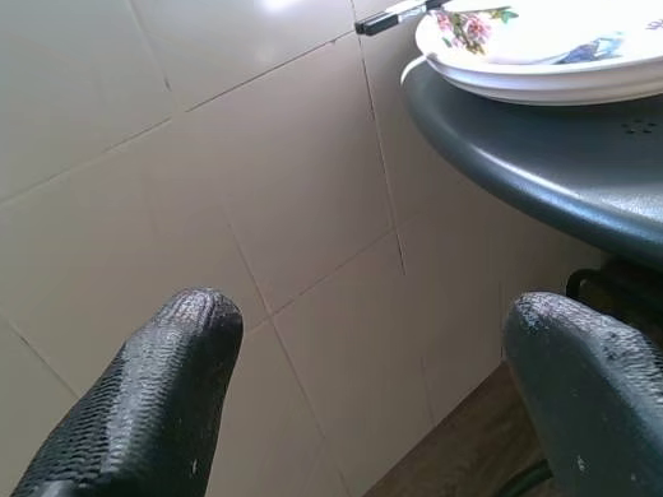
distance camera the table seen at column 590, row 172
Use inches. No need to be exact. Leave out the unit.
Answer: 10
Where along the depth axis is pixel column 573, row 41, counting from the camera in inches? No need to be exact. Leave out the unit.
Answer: 13
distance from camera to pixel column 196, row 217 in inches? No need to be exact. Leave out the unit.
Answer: 19
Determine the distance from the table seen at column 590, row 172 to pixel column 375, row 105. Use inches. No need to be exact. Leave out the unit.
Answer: 14
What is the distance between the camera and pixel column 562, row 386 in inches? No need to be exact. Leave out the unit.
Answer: 3
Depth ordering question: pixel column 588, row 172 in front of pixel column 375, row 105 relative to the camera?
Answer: Yes.
